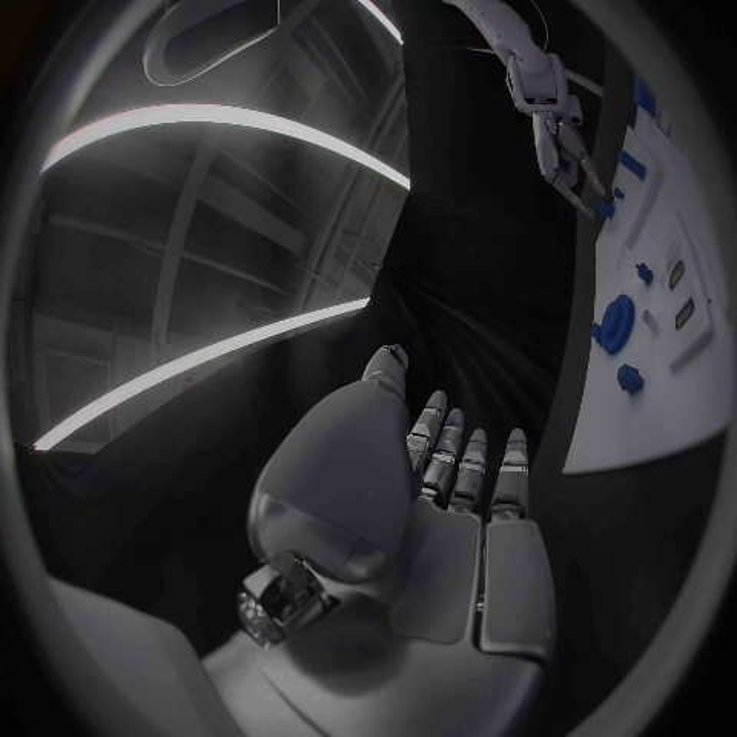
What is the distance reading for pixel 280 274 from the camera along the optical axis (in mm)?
2225

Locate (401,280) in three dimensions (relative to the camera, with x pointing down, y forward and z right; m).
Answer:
(-0.514, 1.457, 0.211)

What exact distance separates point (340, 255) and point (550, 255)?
7.966 ft

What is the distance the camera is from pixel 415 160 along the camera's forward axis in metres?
1.197

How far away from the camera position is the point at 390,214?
308.6 cm

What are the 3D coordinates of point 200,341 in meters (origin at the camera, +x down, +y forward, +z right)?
(-0.232, 1.747, -1.771)

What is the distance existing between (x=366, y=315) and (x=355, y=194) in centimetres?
174.6

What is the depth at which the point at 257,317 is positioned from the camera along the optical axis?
7.295 feet

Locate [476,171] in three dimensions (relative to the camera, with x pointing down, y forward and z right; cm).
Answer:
(-98.2, 98.9, 64.6)

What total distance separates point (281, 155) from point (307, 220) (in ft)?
2.255

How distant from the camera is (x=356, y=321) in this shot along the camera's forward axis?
4.347 feet

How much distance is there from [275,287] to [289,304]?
0.304 metres

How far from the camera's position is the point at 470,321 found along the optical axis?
3.827 ft

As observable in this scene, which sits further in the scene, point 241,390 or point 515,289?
point 515,289

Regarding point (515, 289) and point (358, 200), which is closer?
point (515, 289)

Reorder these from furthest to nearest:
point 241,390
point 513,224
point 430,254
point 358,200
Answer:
point 358,200 → point 430,254 → point 513,224 → point 241,390

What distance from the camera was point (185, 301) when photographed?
1.477 m

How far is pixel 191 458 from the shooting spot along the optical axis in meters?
0.489

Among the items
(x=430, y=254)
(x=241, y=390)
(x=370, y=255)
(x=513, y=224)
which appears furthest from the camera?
(x=370, y=255)

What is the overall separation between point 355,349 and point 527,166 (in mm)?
1341

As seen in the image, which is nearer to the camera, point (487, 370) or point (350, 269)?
point (487, 370)

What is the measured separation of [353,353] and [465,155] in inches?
48.37

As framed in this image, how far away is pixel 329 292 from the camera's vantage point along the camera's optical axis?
9.158 feet
